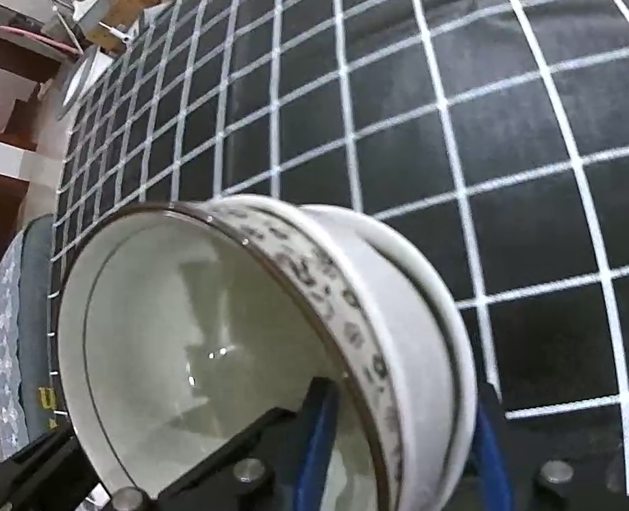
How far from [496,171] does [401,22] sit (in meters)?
0.116

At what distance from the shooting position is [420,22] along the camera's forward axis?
20.7 centimetres

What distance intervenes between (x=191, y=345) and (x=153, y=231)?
0.158ft

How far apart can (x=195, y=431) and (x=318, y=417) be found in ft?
0.235

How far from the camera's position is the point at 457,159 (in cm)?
18.0

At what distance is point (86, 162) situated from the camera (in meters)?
0.469

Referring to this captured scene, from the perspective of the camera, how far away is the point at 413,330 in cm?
9.5

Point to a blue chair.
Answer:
(16, 318)

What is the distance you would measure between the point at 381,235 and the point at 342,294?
3.2 centimetres

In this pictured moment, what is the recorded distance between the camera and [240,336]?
5.75 inches

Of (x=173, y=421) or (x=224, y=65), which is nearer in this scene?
(x=173, y=421)

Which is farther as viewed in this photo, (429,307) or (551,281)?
(551,281)

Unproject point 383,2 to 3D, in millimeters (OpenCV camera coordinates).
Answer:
(35, -161, 227)

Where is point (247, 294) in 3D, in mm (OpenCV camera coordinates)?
(-23, 13, 140)

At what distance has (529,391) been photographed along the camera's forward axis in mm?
143

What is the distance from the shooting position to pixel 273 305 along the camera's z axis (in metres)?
0.137

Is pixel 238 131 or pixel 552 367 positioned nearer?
pixel 552 367

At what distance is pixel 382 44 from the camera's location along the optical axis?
8.66 inches
